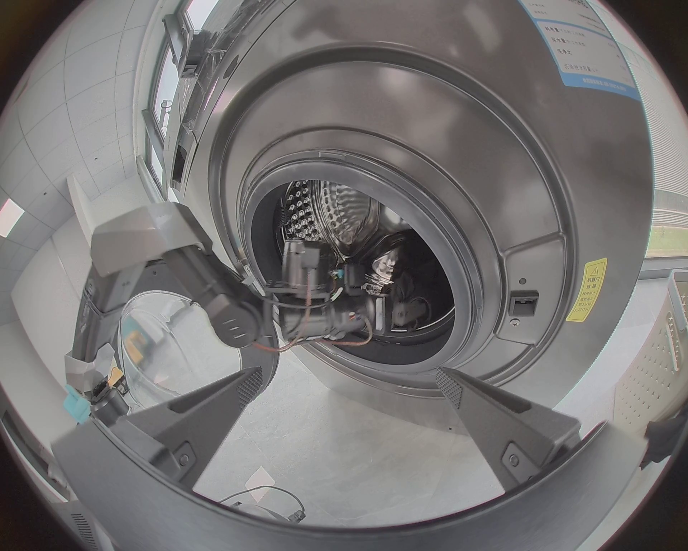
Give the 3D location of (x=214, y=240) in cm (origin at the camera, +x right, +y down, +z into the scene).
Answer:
(-24.9, -6.8, 30.8)

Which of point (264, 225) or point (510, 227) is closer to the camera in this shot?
point (510, 227)

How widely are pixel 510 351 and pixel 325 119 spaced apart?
253 millimetres

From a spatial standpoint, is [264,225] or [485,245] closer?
[485,245]

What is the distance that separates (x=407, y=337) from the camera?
0.30m

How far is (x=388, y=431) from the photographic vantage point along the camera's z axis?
380 millimetres

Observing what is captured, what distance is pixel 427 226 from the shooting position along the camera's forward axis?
11.4 centimetres

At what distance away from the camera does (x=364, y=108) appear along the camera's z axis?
8.8cm

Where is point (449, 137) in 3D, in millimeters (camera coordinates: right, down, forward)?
(56, -75, 77)

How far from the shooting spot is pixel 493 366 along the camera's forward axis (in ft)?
0.53

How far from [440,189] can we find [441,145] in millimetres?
26

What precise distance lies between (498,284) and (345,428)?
531 mm

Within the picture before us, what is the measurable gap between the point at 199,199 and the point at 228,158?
0.429ft

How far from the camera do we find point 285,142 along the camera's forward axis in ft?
0.43

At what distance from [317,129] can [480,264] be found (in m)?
0.15

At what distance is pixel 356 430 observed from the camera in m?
0.41

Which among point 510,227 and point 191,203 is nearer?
point 510,227

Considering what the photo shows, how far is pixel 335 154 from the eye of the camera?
115mm

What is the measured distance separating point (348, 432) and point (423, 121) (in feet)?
1.99

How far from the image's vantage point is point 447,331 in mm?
231

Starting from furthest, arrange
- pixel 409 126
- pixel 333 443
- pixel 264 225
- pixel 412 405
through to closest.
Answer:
1. pixel 333 443
2. pixel 412 405
3. pixel 264 225
4. pixel 409 126

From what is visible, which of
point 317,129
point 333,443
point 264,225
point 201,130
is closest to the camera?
point 317,129

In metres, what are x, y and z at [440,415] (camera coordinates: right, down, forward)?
(0.189, 0.278, 0.292)
